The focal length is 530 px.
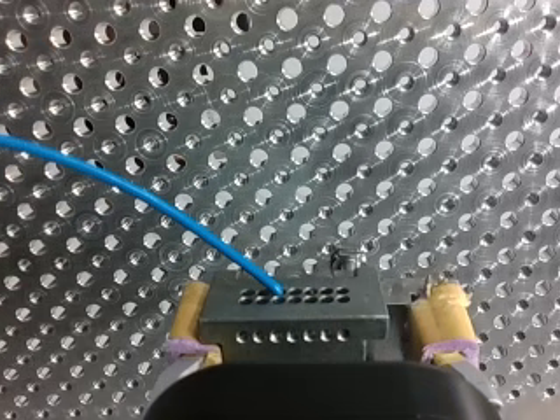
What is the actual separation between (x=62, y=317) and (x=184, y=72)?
15.4 centimetres

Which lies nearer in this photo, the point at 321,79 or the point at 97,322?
the point at 321,79

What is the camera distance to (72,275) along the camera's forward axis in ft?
0.945

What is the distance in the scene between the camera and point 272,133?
0.824 feet

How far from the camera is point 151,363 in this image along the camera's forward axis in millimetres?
306

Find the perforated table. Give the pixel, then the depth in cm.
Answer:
[511,132], 24.1 cm

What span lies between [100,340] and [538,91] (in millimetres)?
262

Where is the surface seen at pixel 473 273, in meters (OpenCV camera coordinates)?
(0.101, 0.033, 0.268)

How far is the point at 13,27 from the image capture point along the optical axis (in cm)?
24.2

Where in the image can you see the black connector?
(289, 315)

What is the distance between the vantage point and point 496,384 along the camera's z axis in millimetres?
294

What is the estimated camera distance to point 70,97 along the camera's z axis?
25.2 cm

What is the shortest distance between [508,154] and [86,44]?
19.9cm

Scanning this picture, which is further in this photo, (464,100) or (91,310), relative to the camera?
(91,310)

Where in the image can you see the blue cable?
(121, 181)

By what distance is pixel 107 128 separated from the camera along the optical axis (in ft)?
0.839

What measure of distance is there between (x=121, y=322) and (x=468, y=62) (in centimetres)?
22.4

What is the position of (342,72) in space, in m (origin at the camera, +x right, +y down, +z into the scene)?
(0.028, -0.062, 0.237)

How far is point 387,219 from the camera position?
0.262 m
